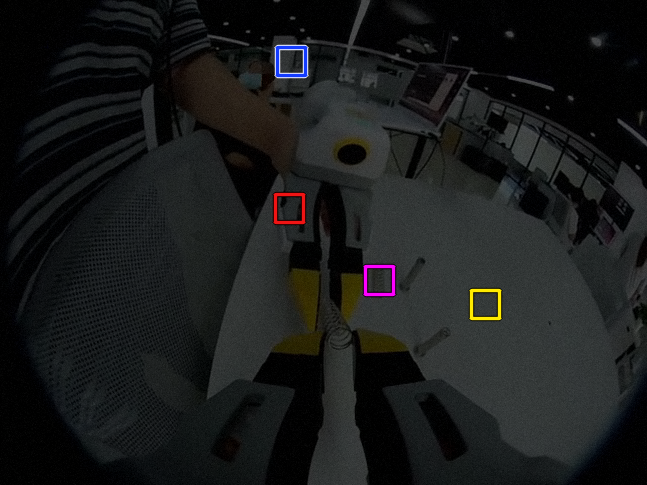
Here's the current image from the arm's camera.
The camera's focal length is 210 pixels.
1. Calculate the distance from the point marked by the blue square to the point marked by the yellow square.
approx 586.7 centimetres
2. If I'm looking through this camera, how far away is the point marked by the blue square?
Depth: 383.5 centimetres.
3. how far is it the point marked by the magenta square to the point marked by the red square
Looks like 16.9 centimetres.
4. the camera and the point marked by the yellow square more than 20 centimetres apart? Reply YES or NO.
YES
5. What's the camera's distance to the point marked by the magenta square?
28.1 centimetres, roughly.
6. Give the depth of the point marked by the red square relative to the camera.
16.9 centimetres, roughly.
